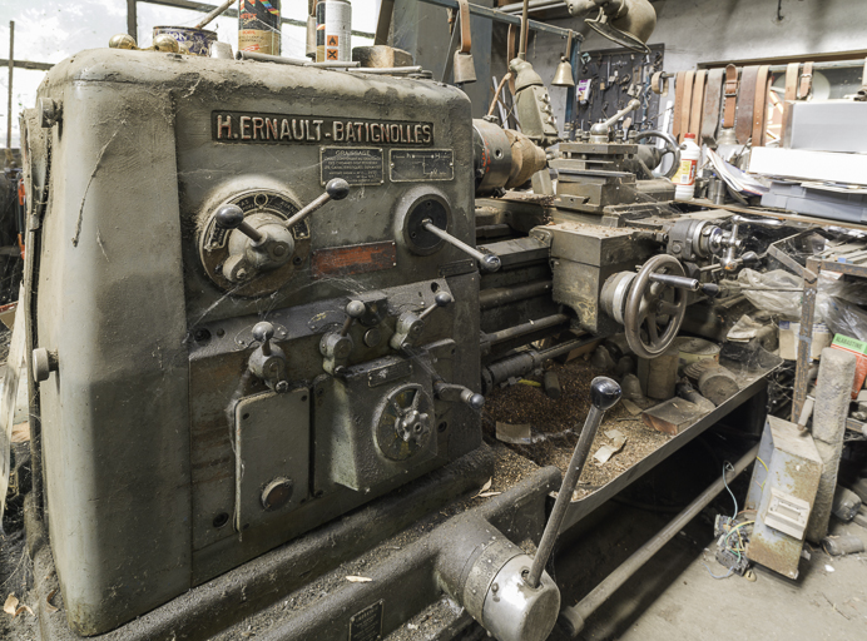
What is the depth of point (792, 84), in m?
4.359
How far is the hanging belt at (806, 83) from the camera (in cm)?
432.4
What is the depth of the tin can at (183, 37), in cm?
104.7
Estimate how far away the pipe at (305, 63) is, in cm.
106.5
